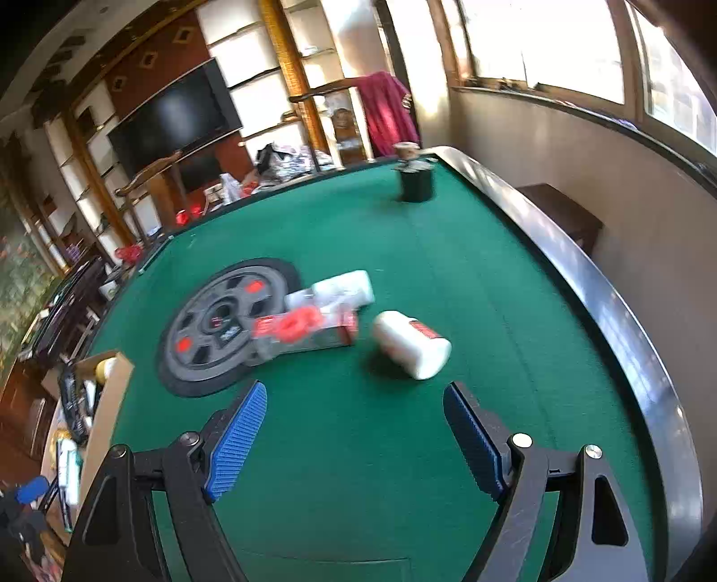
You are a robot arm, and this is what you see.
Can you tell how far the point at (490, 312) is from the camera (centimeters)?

Close to 23.1 centimetres.

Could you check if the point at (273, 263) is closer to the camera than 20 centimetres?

No

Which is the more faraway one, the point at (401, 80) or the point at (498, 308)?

The point at (401, 80), it's more distant.

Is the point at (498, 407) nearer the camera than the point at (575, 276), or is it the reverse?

The point at (498, 407) is in front.

